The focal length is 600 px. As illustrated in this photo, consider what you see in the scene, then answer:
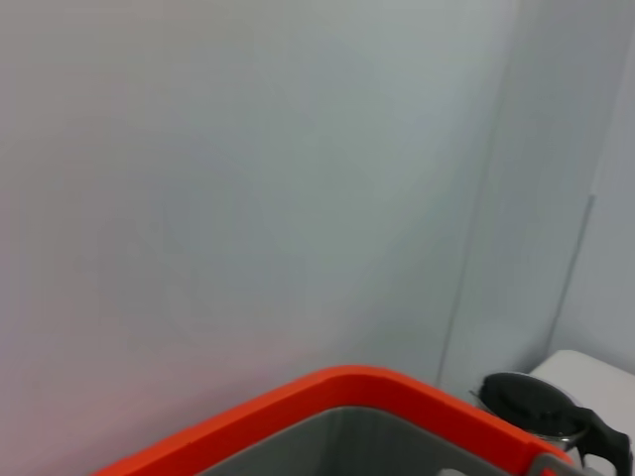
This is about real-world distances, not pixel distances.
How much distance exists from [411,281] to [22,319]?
28.3 centimetres

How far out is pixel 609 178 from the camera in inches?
29.33

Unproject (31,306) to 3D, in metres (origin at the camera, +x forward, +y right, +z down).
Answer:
(0.228, -0.104, 0.024)

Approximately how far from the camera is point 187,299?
283 mm

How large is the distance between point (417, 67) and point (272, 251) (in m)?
0.143

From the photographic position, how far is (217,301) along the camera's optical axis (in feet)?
0.980

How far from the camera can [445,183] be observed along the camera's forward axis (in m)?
0.435

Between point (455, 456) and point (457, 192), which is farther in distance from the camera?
point (457, 192)

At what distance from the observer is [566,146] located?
0.608 metres

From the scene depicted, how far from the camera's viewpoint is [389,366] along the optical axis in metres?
0.460

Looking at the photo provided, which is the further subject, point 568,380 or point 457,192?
point 568,380

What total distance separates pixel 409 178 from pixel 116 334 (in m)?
0.215

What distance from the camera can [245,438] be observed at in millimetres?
310

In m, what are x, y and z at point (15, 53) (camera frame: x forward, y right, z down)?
(0.192, -0.093, -0.060)

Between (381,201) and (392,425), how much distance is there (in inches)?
5.32

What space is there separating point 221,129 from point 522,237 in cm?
41.4

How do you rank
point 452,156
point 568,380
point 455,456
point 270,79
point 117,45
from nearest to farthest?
point 117,45 < point 270,79 < point 455,456 < point 452,156 < point 568,380

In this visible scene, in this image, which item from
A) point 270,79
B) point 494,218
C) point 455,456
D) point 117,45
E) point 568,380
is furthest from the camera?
point 568,380

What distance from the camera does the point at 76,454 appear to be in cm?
26.7

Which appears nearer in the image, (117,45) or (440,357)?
(117,45)

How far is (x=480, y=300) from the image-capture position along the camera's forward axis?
561 mm

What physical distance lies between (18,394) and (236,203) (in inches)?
4.74

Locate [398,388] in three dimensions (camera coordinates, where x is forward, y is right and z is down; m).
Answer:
(0.350, 0.050, 0.085)
